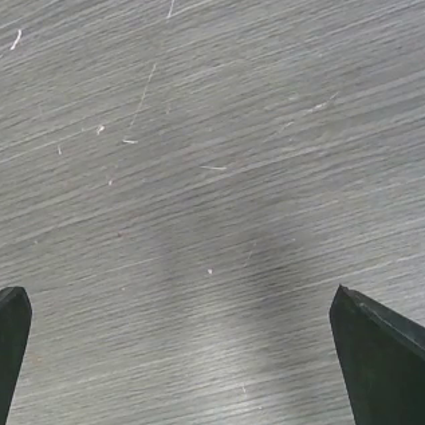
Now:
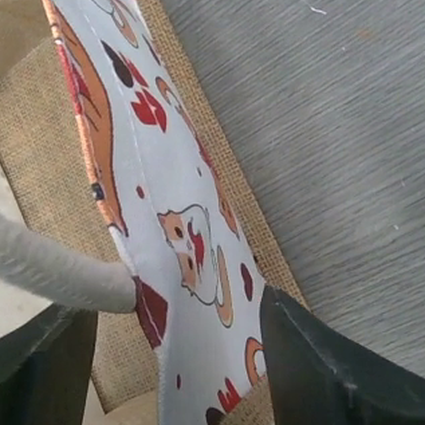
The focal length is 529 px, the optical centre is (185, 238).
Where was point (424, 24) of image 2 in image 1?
[76, 371]
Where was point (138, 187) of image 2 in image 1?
out of view
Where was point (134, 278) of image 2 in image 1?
out of view
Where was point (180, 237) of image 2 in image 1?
out of view
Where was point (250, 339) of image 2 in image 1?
out of view
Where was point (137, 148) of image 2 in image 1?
out of view
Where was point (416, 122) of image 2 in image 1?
out of view
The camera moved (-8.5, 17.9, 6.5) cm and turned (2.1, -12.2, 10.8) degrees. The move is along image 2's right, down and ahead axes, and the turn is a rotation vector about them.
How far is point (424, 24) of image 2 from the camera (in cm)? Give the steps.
Match in image 1: (76, 371)
Lens distortion: small
Without the rotation = (76, 371) rotated by (-2.1, 12.2, -10.8) degrees = (217, 397)
Parallax in y = 397 - 24 = 373 px
Pixels from centre = 397 - 238 = 159 px
Depth = (focal length * move down - pixels from centre * move ahead) / parallax = (529 * 17.9 - 159 * 6.5) / 373 = (9469.1 - 1033.5) / 373 = 8435.6 / 373 = 22.6 cm
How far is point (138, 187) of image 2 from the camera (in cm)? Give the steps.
Match in image 1: out of view, so can't triangulate
Estimated depth ≈ 13.5 cm
